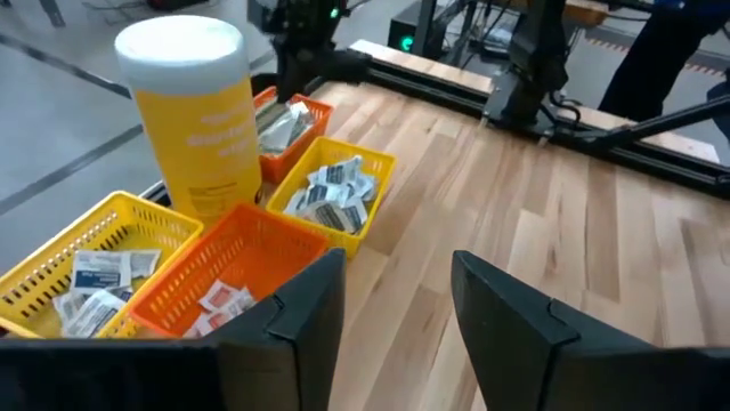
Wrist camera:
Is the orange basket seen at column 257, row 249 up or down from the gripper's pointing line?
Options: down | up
down
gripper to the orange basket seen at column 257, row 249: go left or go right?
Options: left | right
left
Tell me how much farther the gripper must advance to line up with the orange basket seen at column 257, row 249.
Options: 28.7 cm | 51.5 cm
28.7 cm
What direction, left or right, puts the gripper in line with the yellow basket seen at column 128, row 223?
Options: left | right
left
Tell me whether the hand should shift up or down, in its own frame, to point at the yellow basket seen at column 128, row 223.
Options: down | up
down
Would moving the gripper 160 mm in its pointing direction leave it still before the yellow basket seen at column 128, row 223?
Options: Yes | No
Yes
